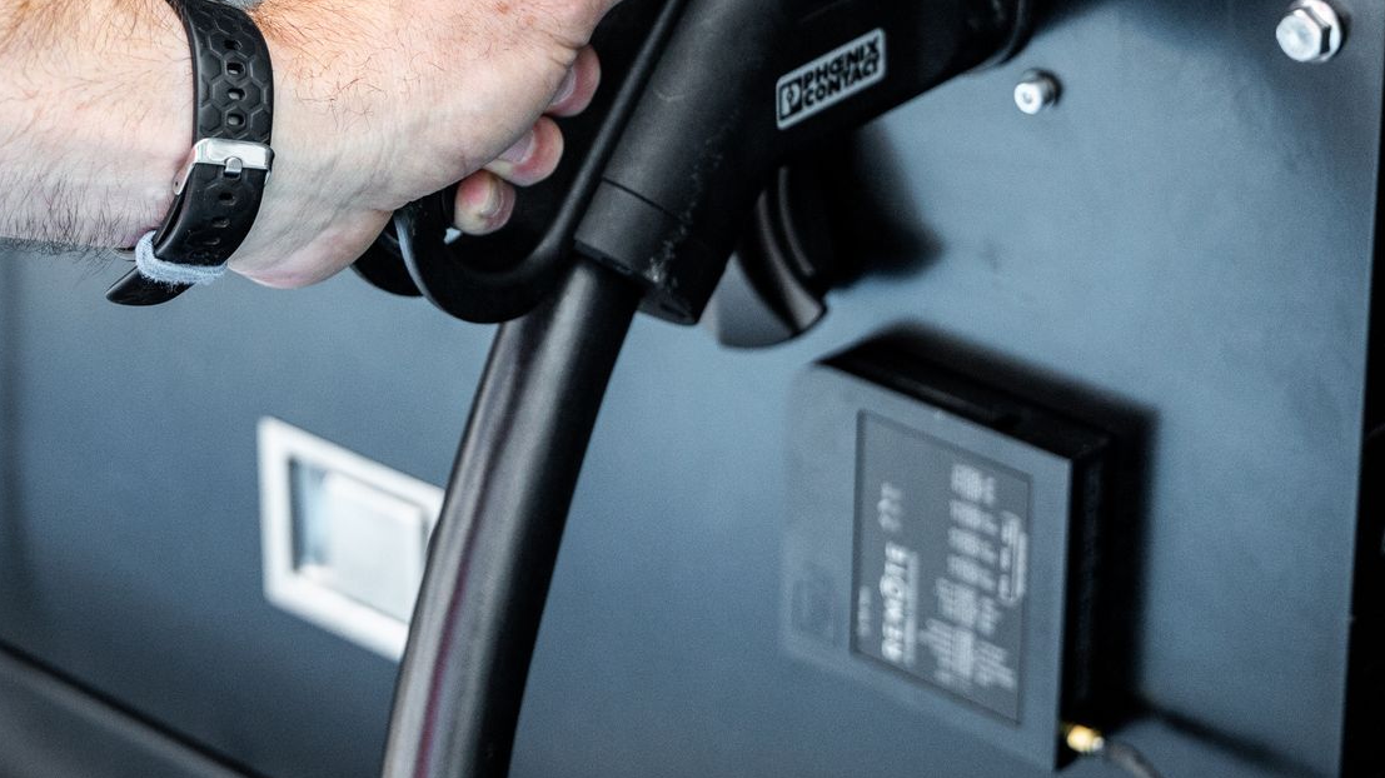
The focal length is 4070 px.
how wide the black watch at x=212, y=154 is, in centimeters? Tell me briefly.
For the black watch at x=212, y=154, the width is 1.9 centimeters.

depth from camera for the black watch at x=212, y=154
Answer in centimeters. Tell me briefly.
Measured from the camera, the black watch at x=212, y=154 is 95.5 centimeters away.

